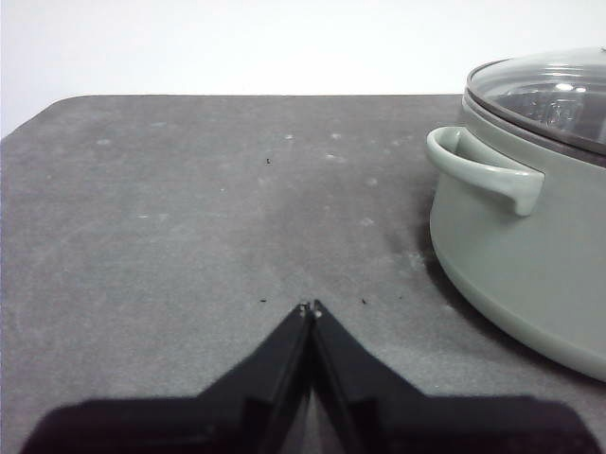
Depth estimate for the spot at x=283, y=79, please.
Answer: 74.5 centimeters
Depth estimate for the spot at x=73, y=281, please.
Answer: 31.8 centimeters
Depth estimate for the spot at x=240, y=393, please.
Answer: 7.9 centimeters
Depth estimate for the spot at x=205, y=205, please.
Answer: 41.6 centimeters
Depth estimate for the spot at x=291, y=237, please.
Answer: 37.1 centimeters
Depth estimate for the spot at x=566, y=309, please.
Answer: 22.5 centimeters
